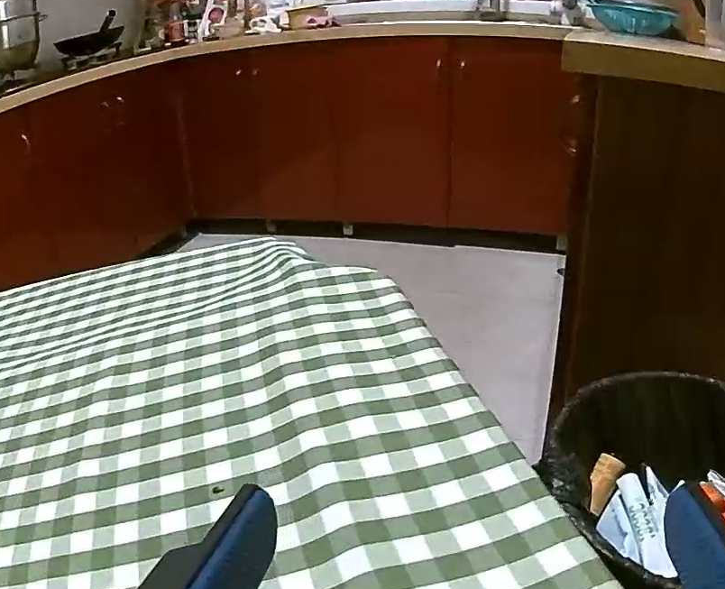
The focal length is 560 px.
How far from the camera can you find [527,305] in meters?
1.565

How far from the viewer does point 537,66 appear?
1.543 meters

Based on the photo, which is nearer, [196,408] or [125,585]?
[125,585]

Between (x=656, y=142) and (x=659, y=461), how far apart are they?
0.366 metres

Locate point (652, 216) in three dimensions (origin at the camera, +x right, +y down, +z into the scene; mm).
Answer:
(344, -101, 601)

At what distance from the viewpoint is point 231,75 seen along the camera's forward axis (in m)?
1.875

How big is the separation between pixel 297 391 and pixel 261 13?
2.208m

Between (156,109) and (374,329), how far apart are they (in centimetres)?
182.1

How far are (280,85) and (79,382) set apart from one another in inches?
65.13

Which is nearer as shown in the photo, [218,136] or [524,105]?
[524,105]

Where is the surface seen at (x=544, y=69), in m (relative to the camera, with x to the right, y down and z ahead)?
(0.525, -0.701, 1.542)

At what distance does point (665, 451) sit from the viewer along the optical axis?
0.409 m

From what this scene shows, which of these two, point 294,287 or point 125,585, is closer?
point 125,585

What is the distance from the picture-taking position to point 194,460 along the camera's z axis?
30.2 cm

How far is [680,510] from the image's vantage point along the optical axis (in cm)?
9.5

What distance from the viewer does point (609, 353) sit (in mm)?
710

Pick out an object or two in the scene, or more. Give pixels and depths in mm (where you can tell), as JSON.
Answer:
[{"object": "cluttered worktop", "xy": [203, 42]}, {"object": "green-checked table", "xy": [112, 449], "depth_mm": 315}, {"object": "bin", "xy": [689, 476]}]

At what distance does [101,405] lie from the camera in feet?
1.160
